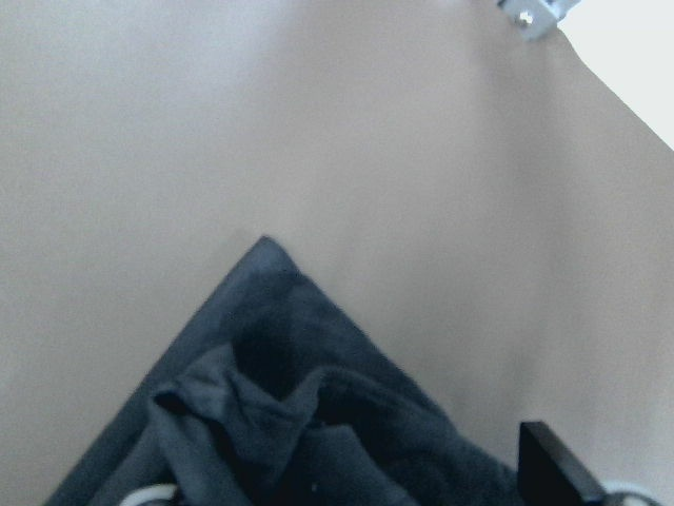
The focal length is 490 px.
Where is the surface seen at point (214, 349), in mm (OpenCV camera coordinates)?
(-44, 34, 176)

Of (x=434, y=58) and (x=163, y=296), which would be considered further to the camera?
(x=434, y=58)

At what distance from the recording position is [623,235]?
0.338 m

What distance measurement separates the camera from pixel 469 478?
179mm

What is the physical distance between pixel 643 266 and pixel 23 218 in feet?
1.192

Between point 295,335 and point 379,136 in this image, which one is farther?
point 379,136

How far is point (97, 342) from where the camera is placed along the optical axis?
16.6 centimetres

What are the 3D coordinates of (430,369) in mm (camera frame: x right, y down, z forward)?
(43, 53, 229)

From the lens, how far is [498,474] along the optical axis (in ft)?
0.602

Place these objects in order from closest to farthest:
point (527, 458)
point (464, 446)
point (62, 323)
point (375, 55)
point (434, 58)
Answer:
1. point (527, 458)
2. point (62, 323)
3. point (464, 446)
4. point (375, 55)
5. point (434, 58)

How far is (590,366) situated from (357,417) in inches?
6.99

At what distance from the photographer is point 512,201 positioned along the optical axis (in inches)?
11.68

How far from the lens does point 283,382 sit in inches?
7.28

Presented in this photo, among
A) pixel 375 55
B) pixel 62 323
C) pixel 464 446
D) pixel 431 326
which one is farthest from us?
pixel 375 55

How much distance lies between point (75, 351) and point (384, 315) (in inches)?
4.93

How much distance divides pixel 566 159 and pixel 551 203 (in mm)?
43

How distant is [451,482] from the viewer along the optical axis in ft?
0.580

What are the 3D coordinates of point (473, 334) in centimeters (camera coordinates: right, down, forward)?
(7.0, 4.1, 25.3)

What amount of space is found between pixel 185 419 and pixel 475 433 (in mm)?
151

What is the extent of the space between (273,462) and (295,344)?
5.8 cm

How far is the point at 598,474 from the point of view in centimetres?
26.5

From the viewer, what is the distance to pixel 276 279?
200 millimetres

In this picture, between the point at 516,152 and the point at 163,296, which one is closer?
the point at 163,296
